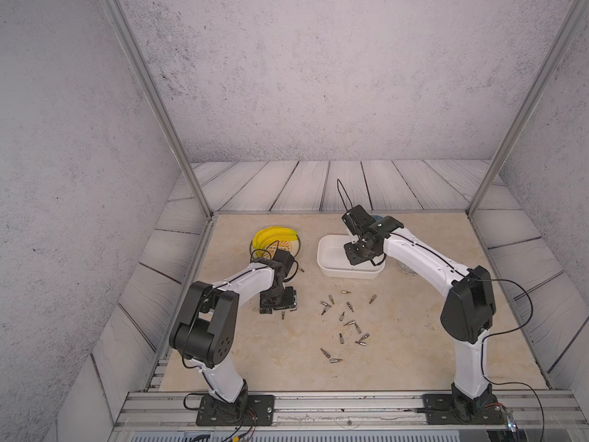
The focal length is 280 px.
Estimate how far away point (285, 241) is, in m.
1.12
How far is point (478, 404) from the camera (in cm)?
63.2
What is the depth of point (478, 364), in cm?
58.5
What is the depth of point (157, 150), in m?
0.92
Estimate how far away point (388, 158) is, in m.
1.07
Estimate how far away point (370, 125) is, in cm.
97.1
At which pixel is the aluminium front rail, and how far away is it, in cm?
(293, 409), 75.7 cm
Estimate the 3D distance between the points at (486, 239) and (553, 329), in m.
0.43
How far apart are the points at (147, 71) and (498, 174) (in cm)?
125.5
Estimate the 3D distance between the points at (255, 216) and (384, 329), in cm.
71.2
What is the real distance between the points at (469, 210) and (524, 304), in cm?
45.3
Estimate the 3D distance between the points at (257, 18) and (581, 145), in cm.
92.1
